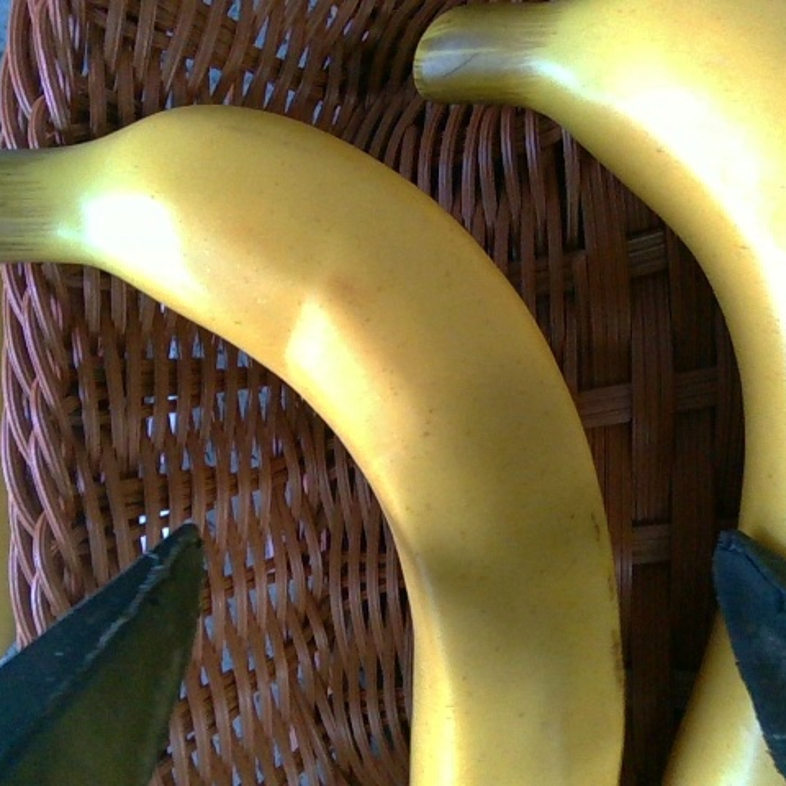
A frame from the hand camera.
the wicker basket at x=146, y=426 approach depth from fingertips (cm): 3.8
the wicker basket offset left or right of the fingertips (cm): left by 6.2
